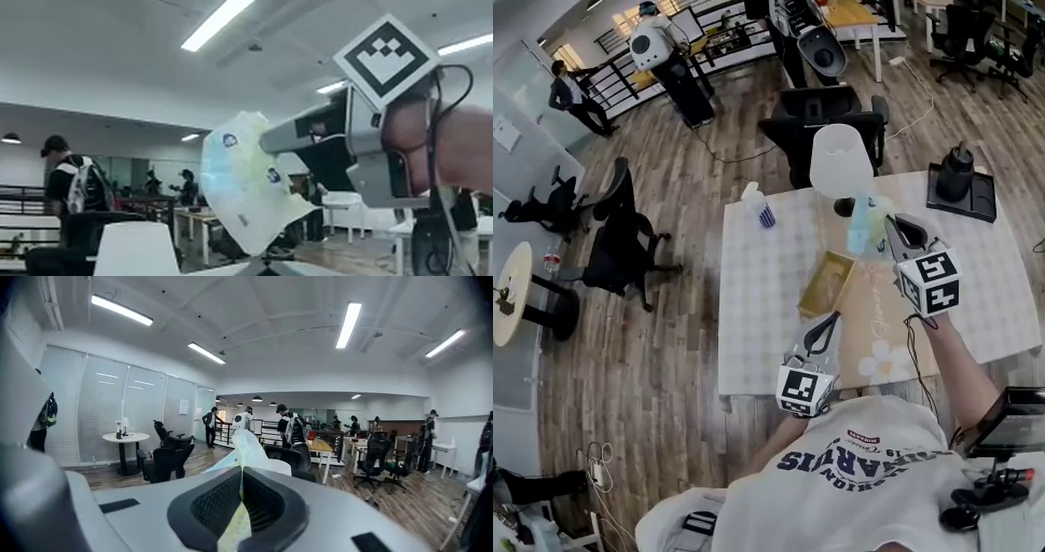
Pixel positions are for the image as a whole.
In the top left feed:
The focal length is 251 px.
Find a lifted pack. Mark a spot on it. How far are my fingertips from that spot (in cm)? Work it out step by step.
Where the fingertips would meet: pixel (286, 256), depth ≈ 11.0 cm
Lifted pack: pixel (245, 186), depth ≈ 25.0 cm
Ahead = object depth - fingertip depth = 25.0 - 11.0 = 14.0 cm
Right of the fingertips ≈ -3.1 cm
Down from the fingertips ≈ -0.7 cm
Total distance = sqrt(ahead^2 + right^2 + down^2) = sqrt(14.0^2 + (-3.1)^2 + (-0.7)^2) = 14.4 cm
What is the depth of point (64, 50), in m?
2.88
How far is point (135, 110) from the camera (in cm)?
349.3
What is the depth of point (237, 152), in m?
0.27
